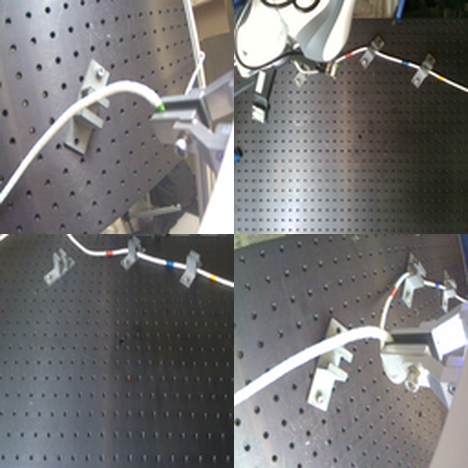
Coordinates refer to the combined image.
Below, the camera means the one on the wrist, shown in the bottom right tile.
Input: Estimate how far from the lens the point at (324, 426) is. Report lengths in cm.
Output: 24.0 cm.
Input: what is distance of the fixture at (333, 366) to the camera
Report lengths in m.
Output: 0.221 m.
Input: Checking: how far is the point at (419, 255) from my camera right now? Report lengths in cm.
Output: 39.2 cm.
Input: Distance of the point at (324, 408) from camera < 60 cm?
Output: Yes.
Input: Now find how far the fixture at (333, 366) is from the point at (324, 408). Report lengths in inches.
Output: 1.8 in.
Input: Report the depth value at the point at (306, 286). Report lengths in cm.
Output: 22.9 cm.
